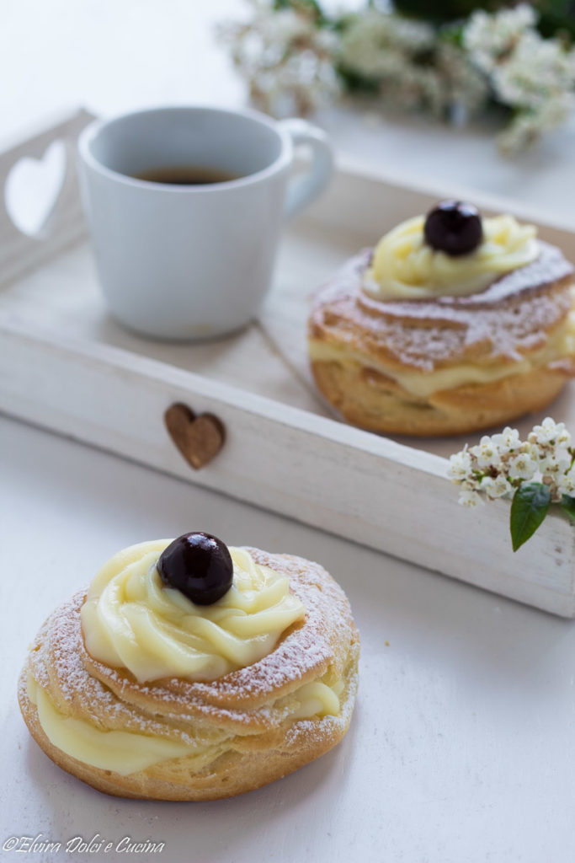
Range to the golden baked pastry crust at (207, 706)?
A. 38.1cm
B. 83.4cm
A

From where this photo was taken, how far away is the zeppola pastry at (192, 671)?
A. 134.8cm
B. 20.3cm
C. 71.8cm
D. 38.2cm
D

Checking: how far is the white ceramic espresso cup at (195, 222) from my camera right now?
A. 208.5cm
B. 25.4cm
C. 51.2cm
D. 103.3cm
C

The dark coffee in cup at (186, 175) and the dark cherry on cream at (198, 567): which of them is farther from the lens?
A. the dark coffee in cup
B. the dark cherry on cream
A

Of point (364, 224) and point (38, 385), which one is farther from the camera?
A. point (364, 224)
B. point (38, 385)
A

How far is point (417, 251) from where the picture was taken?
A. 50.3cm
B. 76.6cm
A

